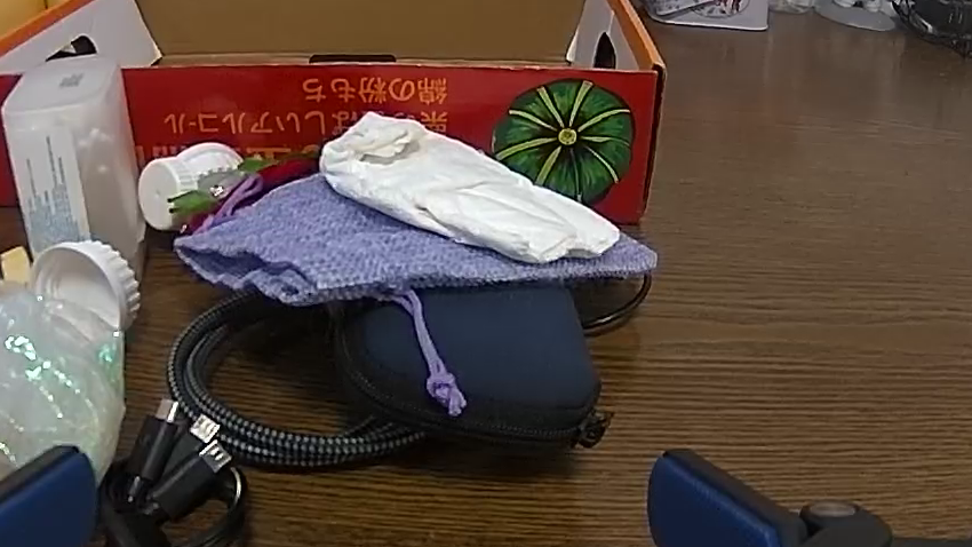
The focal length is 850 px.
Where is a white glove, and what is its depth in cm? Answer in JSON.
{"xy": [465, 201], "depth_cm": 25.7}
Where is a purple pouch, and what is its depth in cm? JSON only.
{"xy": [374, 247], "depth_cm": 23.3}
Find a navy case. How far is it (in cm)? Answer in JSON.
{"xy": [488, 362], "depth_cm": 21.0}
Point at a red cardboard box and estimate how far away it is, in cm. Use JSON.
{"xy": [305, 104], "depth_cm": 34.6}
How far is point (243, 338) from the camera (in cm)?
29.5
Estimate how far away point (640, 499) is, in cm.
22.3
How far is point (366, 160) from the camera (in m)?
0.279
